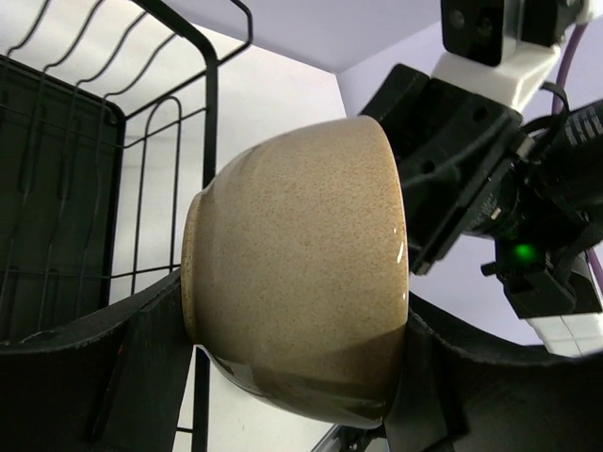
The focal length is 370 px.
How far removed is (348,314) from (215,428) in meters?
0.447

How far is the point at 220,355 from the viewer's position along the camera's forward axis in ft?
0.357

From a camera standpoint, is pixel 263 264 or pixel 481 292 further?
pixel 481 292

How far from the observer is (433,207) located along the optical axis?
7.16 inches

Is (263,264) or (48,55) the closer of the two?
(263,264)

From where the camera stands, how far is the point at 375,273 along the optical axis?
0.091 m

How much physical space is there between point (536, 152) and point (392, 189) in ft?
0.572

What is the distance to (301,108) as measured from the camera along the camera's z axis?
76.1 cm

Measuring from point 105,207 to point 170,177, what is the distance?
0.375ft

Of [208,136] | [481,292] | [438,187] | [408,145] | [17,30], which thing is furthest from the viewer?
[481,292]

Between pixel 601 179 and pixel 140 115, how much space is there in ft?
1.525

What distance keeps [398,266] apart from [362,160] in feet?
0.104

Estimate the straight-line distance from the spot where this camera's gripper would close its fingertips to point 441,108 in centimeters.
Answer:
12.1

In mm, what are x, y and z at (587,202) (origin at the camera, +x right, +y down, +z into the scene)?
(171, -15, 217)

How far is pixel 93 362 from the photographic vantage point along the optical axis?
0.065 m

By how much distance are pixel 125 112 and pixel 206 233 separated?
1.339 ft

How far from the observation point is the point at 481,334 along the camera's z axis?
82mm

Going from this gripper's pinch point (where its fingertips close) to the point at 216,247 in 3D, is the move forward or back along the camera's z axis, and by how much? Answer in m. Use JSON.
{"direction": "back", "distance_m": 0.043}

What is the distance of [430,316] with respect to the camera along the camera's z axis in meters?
0.093

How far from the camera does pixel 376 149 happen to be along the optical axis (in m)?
0.105

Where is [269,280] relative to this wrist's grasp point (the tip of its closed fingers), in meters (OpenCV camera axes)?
(-0.002, -0.004, -0.051)

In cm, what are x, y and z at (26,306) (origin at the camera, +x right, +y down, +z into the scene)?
(-23.2, 6.6, 30.9)

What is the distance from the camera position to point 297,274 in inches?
3.77

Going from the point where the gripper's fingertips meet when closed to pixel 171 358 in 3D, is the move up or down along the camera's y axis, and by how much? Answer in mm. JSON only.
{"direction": "down", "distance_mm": 20}

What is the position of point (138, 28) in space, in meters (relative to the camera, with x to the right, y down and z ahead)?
(-0.215, -0.264, 0.483)

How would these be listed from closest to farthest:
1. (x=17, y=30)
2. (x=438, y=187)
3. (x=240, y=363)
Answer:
(x=240, y=363) < (x=438, y=187) < (x=17, y=30)

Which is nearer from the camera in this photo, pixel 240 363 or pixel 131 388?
pixel 131 388
